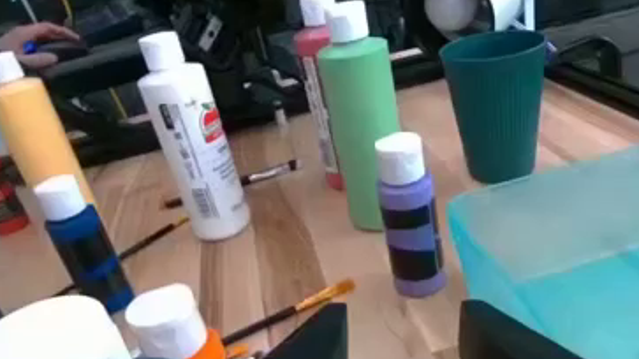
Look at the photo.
<question>how wide the blue paint bottle located at (74, 226) is?
a) 0.032 m
b) 0.050 m</question>
<answer>a)</answer>
<question>Does the width of the lilac-blue bottle located at (407, 203) exceed 0.043 m?
a) No
b) Yes</question>
<answer>a)</answer>
<question>Which is the more distant of the lilac-blue bottle located at (407, 203) and the yellow bottle located at (20, 106)?
a) the yellow bottle
b) the lilac-blue bottle</question>
<answer>a)</answer>
<question>Say the depth of the blue paint bottle located at (74, 226).
a) 0.370 m
b) 0.751 m</question>
<answer>a)</answer>
<question>Figure out the length of the blue paint bottle located at (74, 226).
a) 0.101 m
b) 0.189 m
c) 0.352 m</question>
<answer>a)</answer>
<question>Give the true size of the lilac-blue bottle located at (407, 203) along its longest axis.
a) 0.060 m
b) 0.103 m</question>
<answer>b)</answer>
